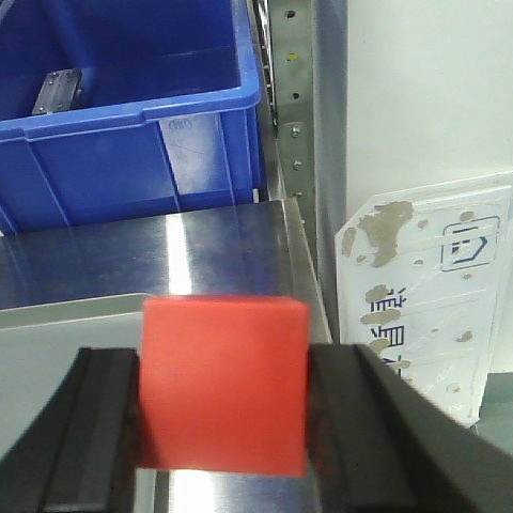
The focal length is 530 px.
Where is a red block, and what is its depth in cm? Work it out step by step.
Location: (224, 358)
Edge pixels: (220, 471), (225, 296)
Size in pixels = sqrt((225 - 220)**2 + (471 - 296)**2) = 175 px
Physical size ~ 3.5 cm
Depth = focal length * physical size / size in pixels = 530 * 3.5 / 175 = 10.6 cm
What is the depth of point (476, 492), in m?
0.065
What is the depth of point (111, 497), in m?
0.077
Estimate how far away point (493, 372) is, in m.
1.141
